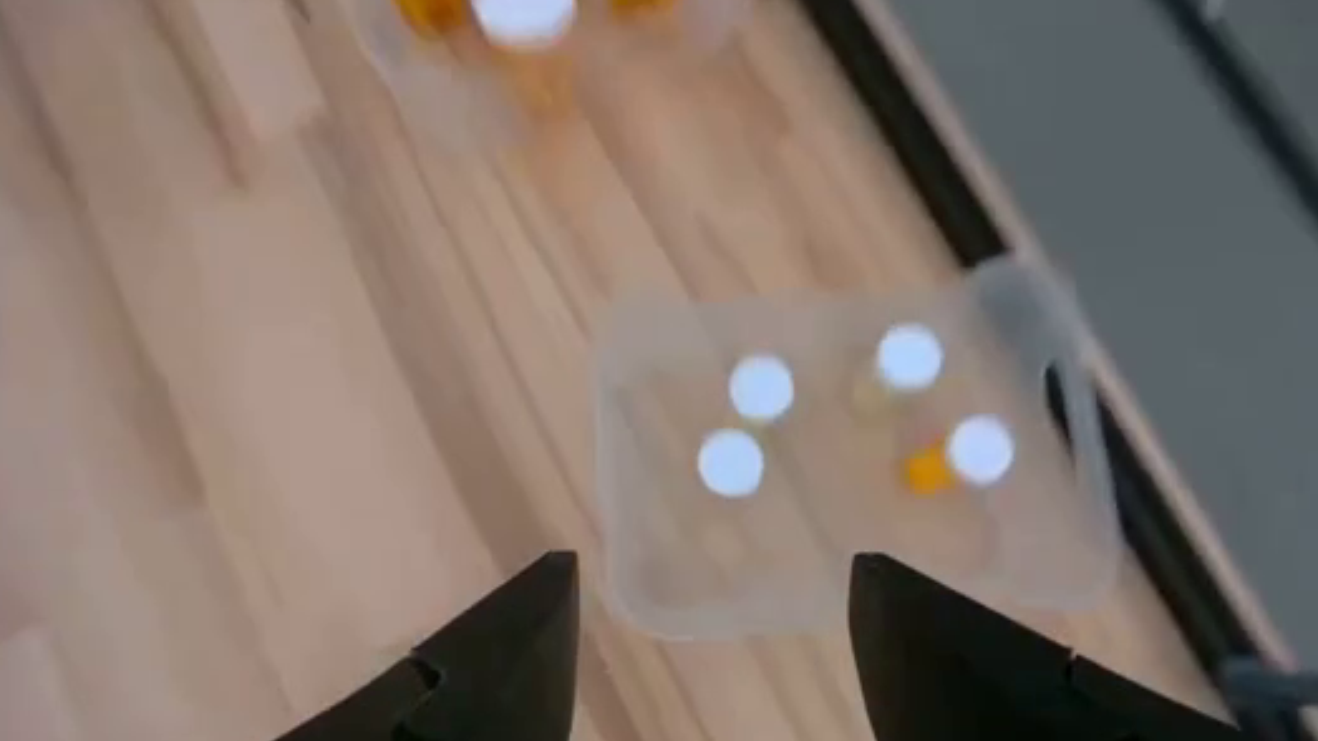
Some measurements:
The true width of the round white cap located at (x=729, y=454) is 2.5 centimeters.
